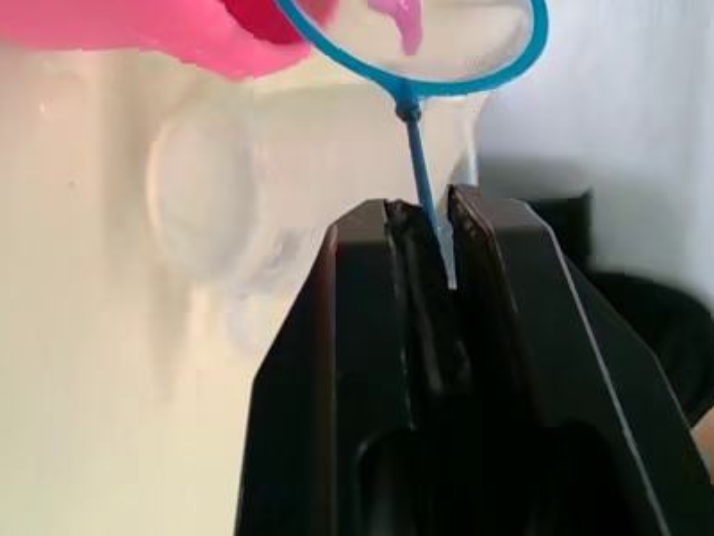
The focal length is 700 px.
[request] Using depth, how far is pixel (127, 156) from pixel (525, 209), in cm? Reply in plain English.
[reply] The estimated distance from pixel (525, 209) to pixel (127, 156) is 20.2cm.
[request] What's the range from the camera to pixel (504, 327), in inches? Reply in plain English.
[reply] Looking through the camera, pixel (504, 327) is about 2.5in away.
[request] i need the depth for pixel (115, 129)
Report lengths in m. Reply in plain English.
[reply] From the lens, pixel (115, 129) is about 0.243m away.
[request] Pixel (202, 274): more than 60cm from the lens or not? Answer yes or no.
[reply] No.
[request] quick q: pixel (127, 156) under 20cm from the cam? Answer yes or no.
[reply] No.
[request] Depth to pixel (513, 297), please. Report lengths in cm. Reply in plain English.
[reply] Pixel (513, 297) appears at a camera distance of 6.4cm.
